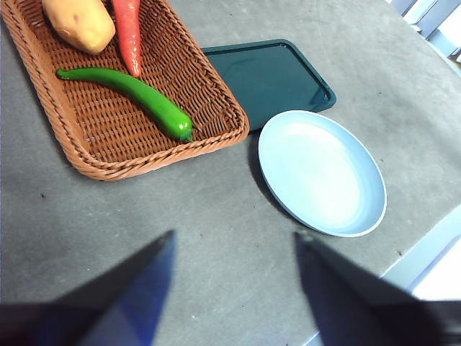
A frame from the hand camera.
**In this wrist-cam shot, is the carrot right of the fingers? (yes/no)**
No.

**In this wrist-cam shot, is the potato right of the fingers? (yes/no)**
No.

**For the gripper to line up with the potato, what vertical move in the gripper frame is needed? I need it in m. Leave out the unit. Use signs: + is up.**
0.100

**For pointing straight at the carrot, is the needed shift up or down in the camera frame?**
up

